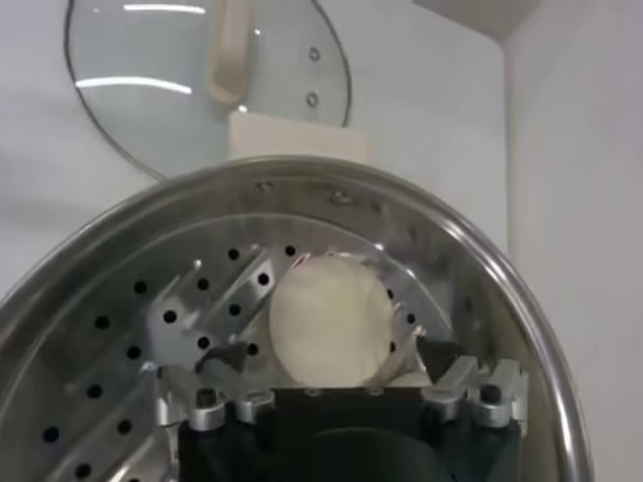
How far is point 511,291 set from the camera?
240 mm

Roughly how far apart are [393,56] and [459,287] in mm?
368

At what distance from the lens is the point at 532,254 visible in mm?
522

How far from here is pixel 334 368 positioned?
235 millimetres

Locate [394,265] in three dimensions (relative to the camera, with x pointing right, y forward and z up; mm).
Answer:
(48, 284, -16)

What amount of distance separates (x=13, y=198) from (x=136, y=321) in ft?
0.704

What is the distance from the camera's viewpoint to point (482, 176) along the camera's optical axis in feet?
1.795

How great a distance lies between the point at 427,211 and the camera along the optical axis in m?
0.230

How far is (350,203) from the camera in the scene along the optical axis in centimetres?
24.7

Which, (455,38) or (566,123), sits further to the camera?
(455,38)

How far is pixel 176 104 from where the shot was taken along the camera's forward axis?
41.8 cm

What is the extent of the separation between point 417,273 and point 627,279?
0.275 meters

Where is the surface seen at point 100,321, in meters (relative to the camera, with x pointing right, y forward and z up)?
(-0.112, 0.217, -0.041)

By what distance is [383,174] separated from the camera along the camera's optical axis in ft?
0.724

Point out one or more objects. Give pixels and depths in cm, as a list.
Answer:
- bun (333,318): 24.3 cm

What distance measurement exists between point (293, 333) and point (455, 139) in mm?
395

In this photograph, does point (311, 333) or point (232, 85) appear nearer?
point (311, 333)

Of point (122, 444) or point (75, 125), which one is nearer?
point (122, 444)
